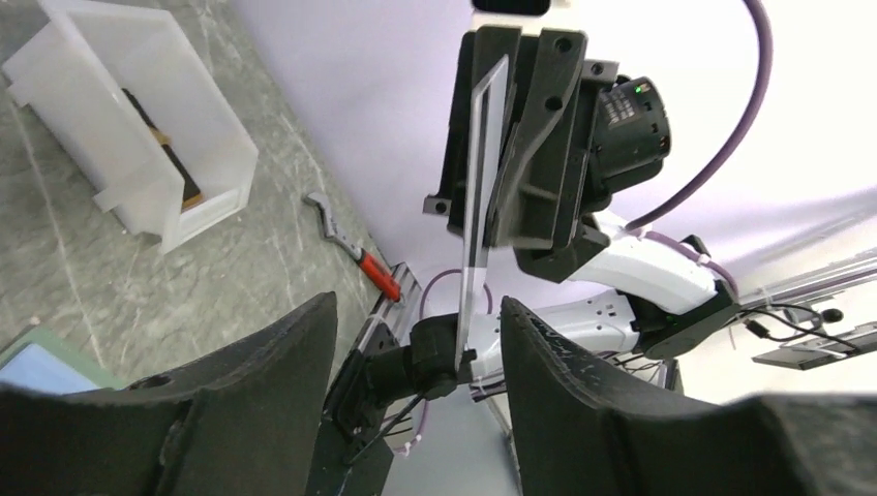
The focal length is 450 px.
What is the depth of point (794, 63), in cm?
63.4
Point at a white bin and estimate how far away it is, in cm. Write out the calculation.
Position in the image: (108, 47)
Edge pixels: (67, 151), (202, 65)
Apparent size = sqrt((202 - 67)^2 + (151 - 65)^2) = 160 px
Real size ≈ 13.2 cm
Distance from the camera = focal length * real size / apparent size = 450 * 13.2 / 160 = 37.1 cm
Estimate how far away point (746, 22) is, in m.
0.61
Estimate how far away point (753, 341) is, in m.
0.85
